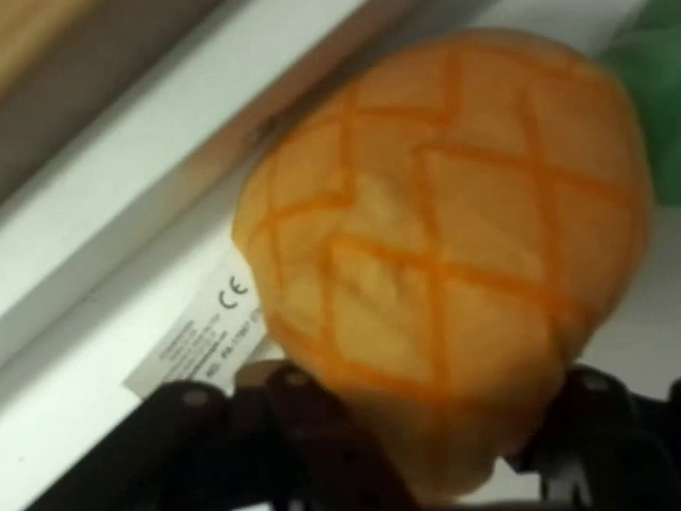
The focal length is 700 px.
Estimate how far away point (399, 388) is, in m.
0.11
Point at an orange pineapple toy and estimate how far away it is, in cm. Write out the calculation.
Location: (460, 219)
Edge pixels: (336, 92), (577, 355)
Size in pixels = √((577 - 336)² + (355 - 92)²) = 357 px
True size ≈ 6.3 cm
Depth = focal length × true size / size in pixels = 700 × 6.3 / 357 = 12.4 cm
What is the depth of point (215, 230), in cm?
18.5
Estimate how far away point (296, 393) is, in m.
0.12
